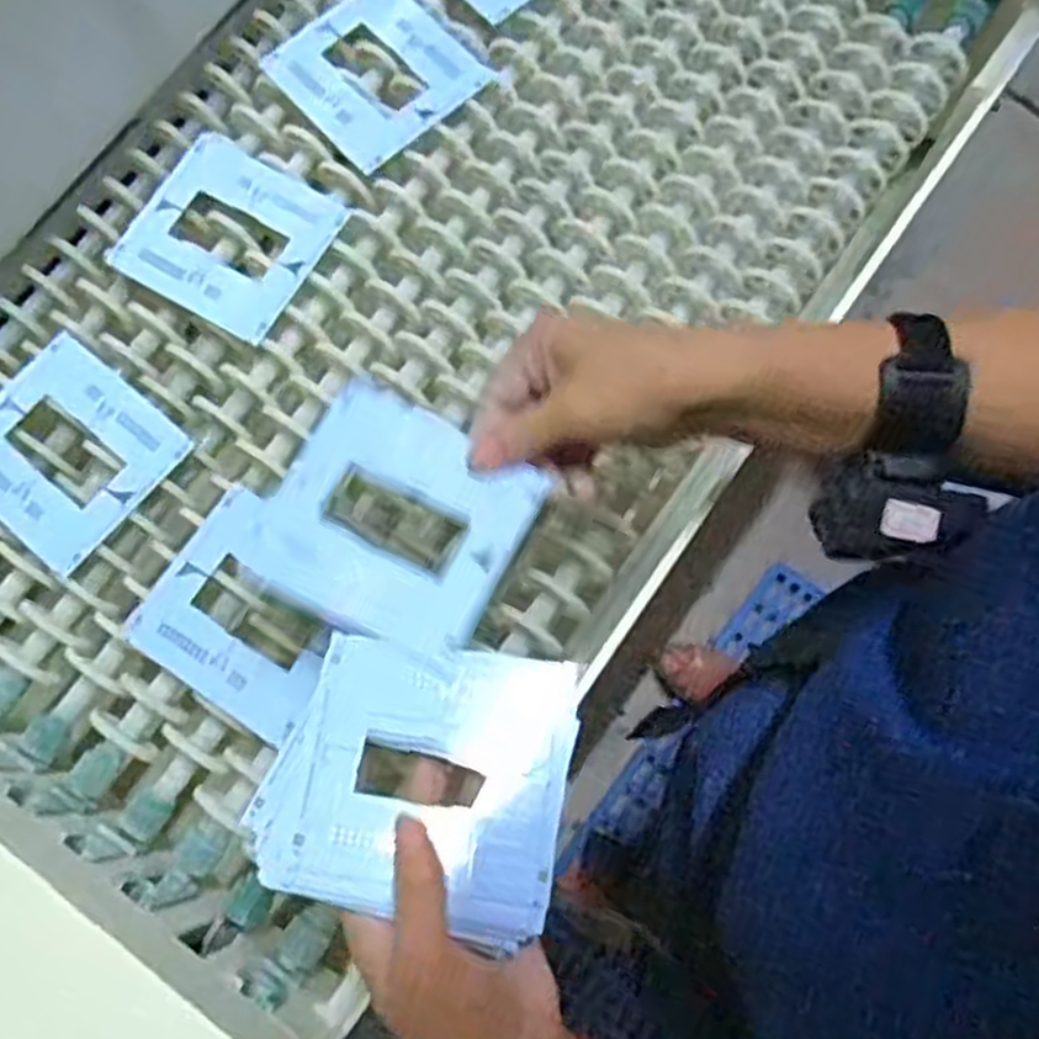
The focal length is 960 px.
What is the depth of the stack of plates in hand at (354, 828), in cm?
40.9
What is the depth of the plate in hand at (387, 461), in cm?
44.4
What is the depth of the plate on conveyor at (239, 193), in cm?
56.5
